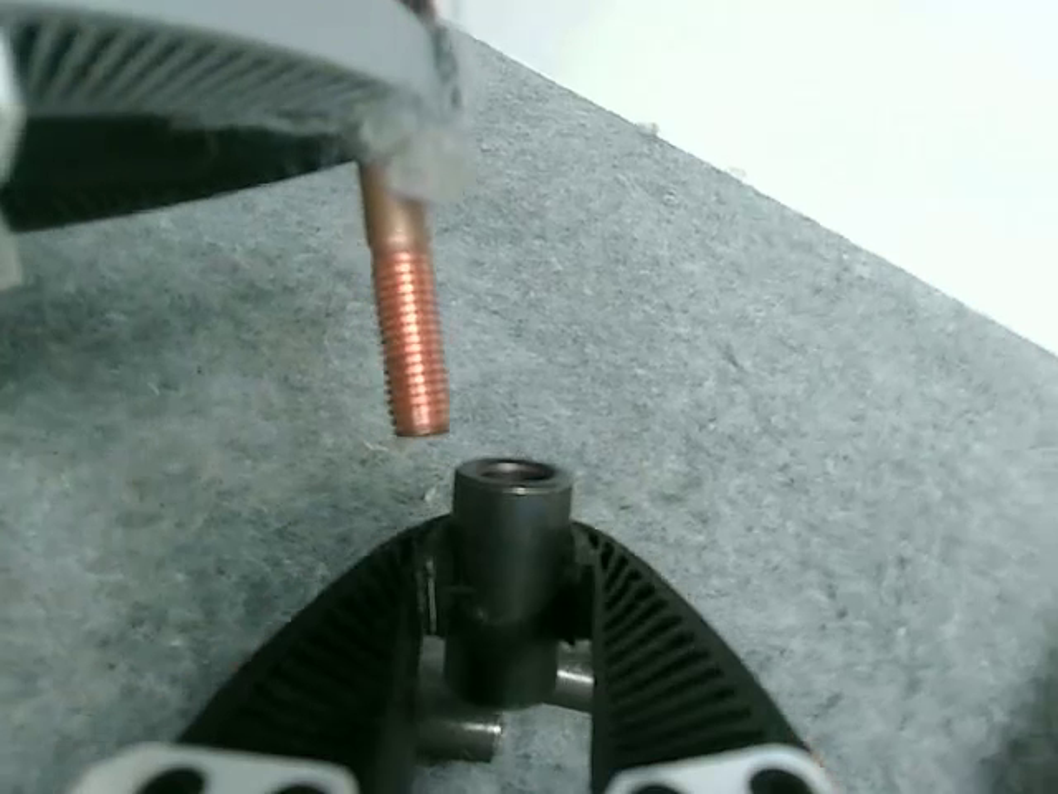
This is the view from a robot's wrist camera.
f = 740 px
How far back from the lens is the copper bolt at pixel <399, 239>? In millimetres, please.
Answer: The camera is 114 mm from the copper bolt at pixel <399, 239>.
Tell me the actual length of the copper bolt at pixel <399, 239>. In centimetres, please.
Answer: Roughly 4 cm at its longest.
